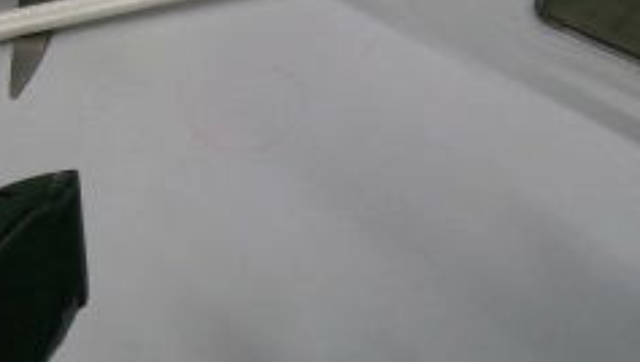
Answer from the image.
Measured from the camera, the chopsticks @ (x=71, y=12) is 9.2 inches away.
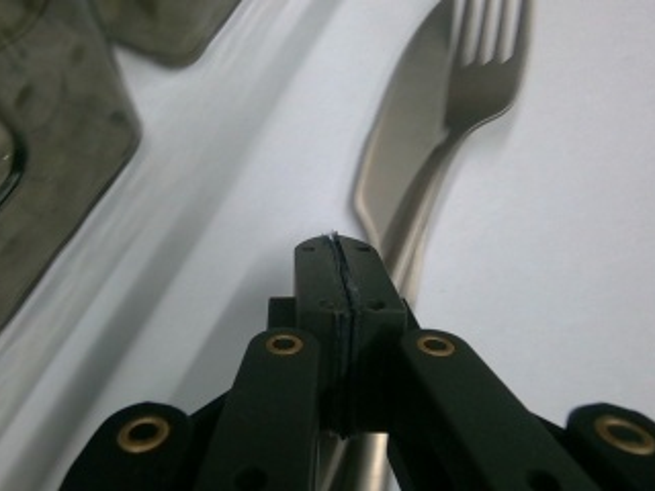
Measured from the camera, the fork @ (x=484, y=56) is 6.1 inches away.
